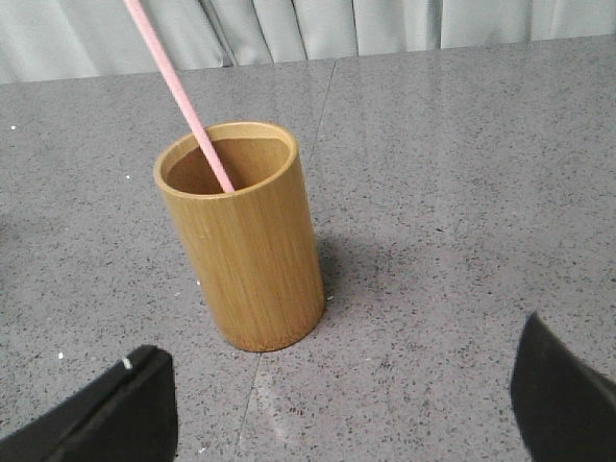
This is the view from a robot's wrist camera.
For a straight-on approach to the pale pink chopstick, shift the end effector 9.3 centimetres left and 4.3 centimetres up.
Looking down the gripper's axis, the fingertips are behind the pale pink chopstick by 21.4 centimetres.
Measured along the approach axis, the fingertips are short of the tan bamboo cylinder by 16.9 centimetres.
